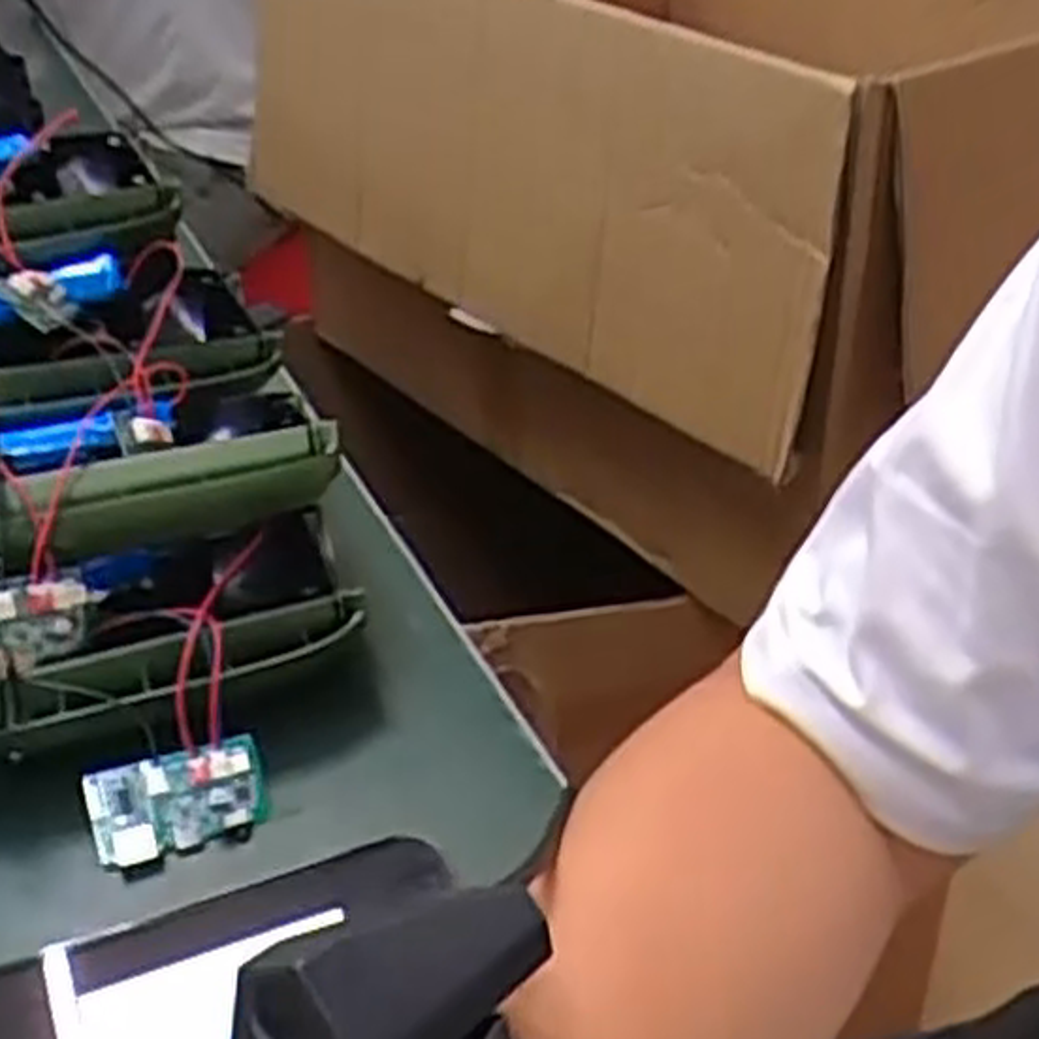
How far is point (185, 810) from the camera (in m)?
0.449
